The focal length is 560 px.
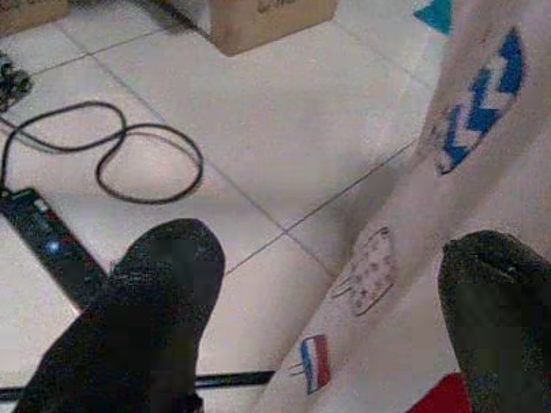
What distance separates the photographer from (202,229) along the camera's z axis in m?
0.10

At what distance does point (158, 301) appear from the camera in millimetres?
77

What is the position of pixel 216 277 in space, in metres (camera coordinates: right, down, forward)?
(-0.011, 0.013, 0.103)

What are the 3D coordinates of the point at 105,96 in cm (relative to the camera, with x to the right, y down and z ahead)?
(-33.2, -21.5, 109.1)

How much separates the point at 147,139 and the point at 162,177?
9.7 centimetres

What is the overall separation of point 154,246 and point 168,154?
95.2 cm

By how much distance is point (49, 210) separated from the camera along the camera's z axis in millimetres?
872

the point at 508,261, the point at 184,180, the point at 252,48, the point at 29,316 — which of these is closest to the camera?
the point at 508,261

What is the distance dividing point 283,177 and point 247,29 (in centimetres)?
38.4

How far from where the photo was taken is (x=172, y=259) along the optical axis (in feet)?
0.28

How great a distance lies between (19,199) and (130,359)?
2.939 ft

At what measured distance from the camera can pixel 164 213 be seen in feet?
3.07

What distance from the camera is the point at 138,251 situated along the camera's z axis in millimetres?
87

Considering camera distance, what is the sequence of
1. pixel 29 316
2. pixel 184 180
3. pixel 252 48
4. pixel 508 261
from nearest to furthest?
pixel 508 261, pixel 29 316, pixel 184 180, pixel 252 48

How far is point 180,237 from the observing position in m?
0.09

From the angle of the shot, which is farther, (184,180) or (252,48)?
(252,48)

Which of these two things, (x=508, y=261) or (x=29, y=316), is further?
(x=29, y=316)

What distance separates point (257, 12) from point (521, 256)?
1180 mm

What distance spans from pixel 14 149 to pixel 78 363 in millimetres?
1011

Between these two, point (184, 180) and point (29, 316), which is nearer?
point (29, 316)

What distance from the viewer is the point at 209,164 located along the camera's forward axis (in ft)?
3.33

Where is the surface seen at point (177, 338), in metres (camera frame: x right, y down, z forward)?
(-0.014, 0.019, 0.079)

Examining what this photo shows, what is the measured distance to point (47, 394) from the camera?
6.3 cm
